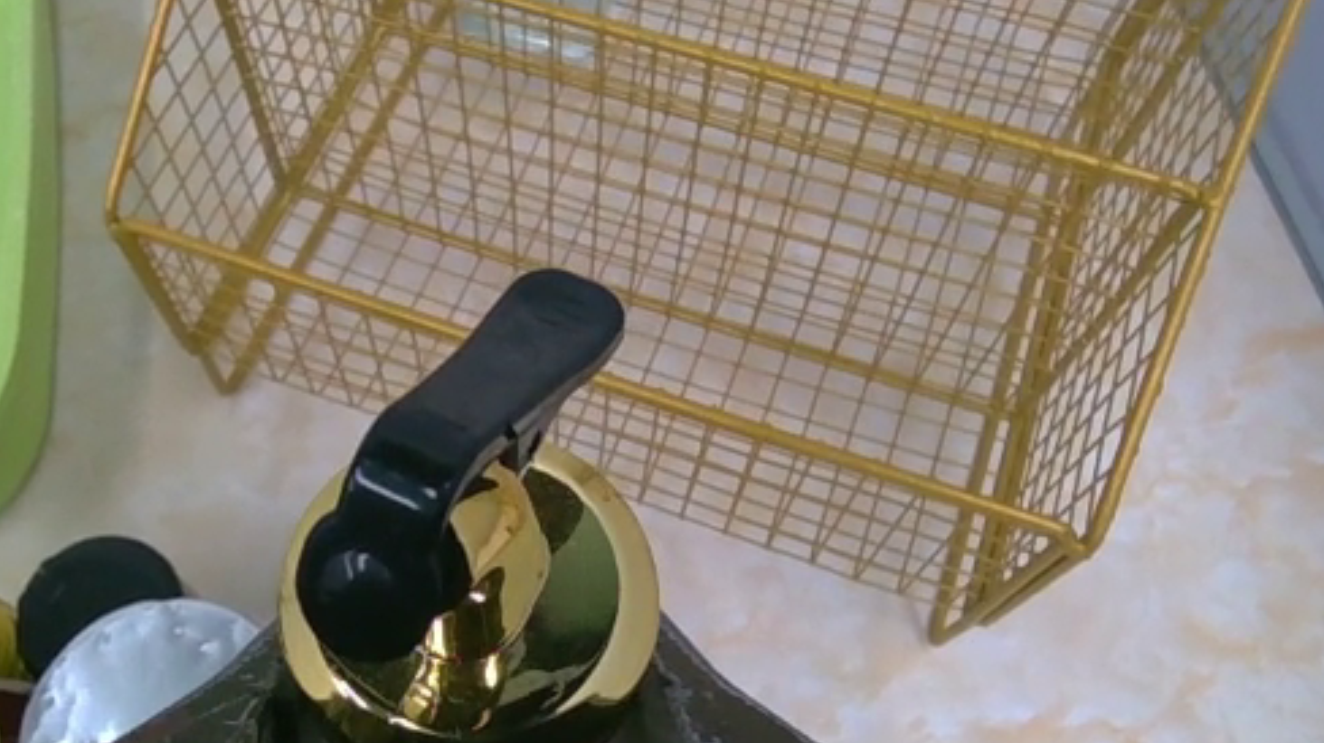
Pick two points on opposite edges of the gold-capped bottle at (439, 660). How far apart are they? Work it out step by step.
Actual size ~ 3.4 cm
Endpoints: (295, 679), (656, 633)
Size in pixels = sqrt((656 - 295)**2 + (679 - 633)**2) = 364 px
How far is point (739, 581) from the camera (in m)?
0.38
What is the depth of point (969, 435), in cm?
39.7
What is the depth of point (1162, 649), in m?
0.37
